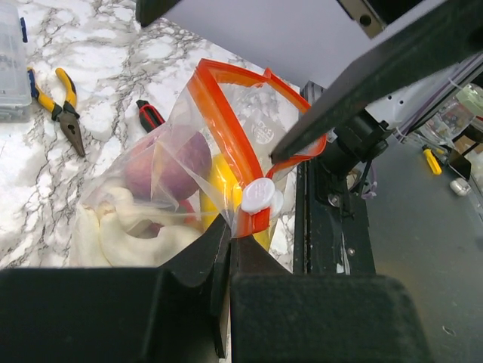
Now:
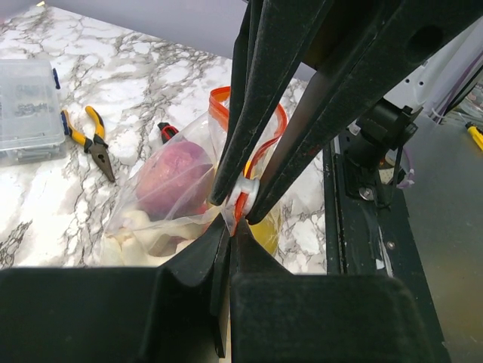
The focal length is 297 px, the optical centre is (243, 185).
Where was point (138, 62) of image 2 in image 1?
[118, 29]
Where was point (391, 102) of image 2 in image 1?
[371, 115]
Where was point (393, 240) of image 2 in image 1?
[354, 247]
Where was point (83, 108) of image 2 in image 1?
[53, 69]
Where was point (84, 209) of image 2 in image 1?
[47, 183]
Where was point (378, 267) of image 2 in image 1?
[338, 271]
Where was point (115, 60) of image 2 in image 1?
[92, 21]
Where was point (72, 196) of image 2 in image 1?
[35, 166]
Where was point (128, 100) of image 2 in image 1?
[105, 69]
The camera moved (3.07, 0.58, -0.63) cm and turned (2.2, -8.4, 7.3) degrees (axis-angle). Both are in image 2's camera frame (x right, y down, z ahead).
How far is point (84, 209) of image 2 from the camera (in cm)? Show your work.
In image 1: (47, 183)
Lens distortion: small
Without the rotation = (47, 183) rotated by (-2.2, 8.4, -7.3) degrees = (106, 214)
Parallax in x = 106 − 84 = 22 px
Pixels from centre = 106 − 243 = -137 px
Depth = (focal length × move right − pixels from centre × move ahead) / parallax = (297 × 3.07 − (-137) × (-0.63)) / 22 = (911.79 − 86.31) / 22 = 825.48 / 22 = 37.5 cm
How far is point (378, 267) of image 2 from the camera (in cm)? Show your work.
In image 1: (338, 271)
Lens distortion: small
Without the rotation = (338, 271) rotated by (-2.2, 8.4, -7.3) degrees = (402, 273)
Parallax in x = 402 − 378 = 24 px
Pixels from centre = 402 − 243 = 159 px
Depth = (focal length × move right − pixels from centre × move ahead) / parallax = (297 × 3.07 − 159 × (-0.63)) / 24 = (911.79 − (-100.17)) / 24 = 1011.96 / 24 = 42.2 cm
